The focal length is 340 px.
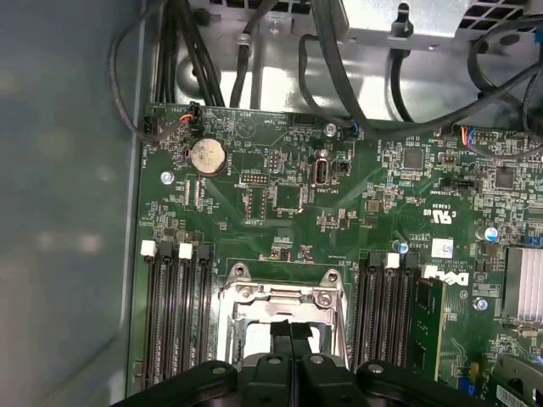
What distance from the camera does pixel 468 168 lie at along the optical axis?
0.207 m

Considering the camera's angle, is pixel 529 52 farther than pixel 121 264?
Yes

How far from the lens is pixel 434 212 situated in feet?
0.678

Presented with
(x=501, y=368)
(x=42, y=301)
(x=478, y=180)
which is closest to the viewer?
(x=42, y=301)

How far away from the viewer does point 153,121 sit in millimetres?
199

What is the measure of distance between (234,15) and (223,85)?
0.146ft

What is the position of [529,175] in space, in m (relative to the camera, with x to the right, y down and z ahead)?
(0.161, -0.020, 0.208)

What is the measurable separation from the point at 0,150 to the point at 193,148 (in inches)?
4.20

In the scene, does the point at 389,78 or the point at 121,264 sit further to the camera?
the point at 389,78

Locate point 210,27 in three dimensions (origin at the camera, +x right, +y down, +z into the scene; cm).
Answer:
(-4.0, -11.8, 21.8)

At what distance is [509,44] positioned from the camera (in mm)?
221

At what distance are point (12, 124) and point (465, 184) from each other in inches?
8.76

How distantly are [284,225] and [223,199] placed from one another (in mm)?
40

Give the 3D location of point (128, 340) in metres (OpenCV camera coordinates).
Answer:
(-0.087, 0.081, 0.203)

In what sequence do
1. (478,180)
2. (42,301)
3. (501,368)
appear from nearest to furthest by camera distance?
(42,301)
(501,368)
(478,180)

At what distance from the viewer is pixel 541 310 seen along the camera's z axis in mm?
197

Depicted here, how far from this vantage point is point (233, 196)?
0.667 ft

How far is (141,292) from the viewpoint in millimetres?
201

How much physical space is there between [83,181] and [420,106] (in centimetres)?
20.2

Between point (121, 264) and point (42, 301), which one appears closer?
point (42, 301)

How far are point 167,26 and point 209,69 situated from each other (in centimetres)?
4.1

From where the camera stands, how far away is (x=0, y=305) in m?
0.102

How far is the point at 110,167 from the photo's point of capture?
16.9cm
